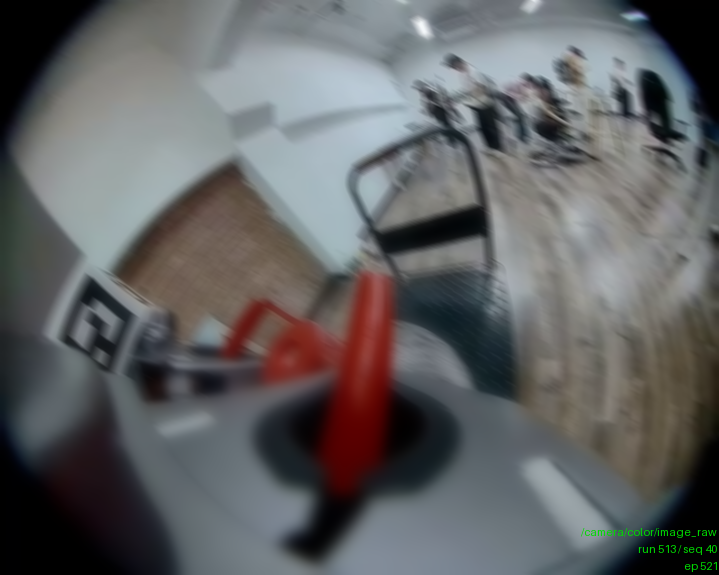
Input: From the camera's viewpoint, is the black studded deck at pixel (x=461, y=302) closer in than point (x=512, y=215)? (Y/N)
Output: Y.
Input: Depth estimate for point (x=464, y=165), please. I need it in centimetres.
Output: Around 199.9 cm.
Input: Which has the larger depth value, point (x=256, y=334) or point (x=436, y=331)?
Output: Point (x=256, y=334) is farther.
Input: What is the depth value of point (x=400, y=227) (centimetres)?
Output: Depth: 70.3 cm.
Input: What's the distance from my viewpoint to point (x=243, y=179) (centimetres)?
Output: Its depth is about 100.9 cm.
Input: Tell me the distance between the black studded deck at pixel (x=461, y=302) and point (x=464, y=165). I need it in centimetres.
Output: The distance is about 252.4 cm.
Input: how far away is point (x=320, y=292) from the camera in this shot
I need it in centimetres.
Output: 155.8 cm or so.
